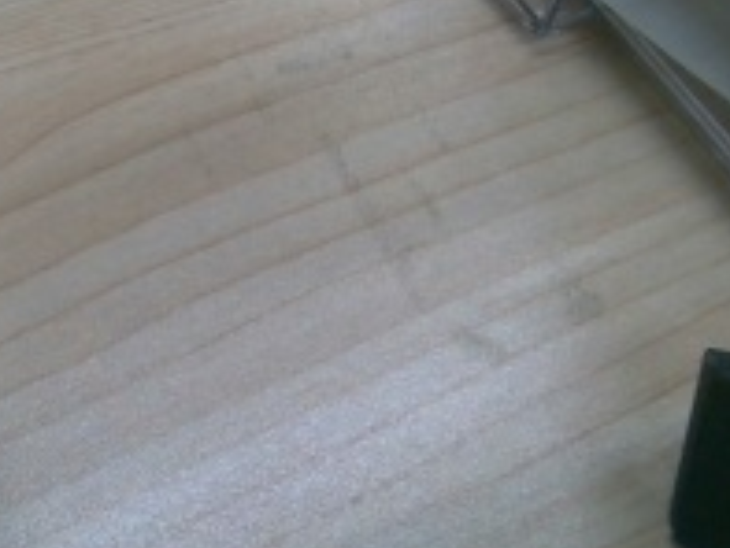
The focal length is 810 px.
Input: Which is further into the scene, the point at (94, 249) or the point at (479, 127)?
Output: point at (479, 127)
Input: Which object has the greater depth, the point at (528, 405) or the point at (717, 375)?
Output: point at (528, 405)
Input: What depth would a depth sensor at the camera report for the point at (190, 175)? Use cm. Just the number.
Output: 12.4
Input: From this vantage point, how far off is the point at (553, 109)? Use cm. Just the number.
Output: 14.3
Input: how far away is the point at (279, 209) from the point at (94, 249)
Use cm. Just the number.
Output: 2.9
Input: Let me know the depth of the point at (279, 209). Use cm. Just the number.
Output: 12.5
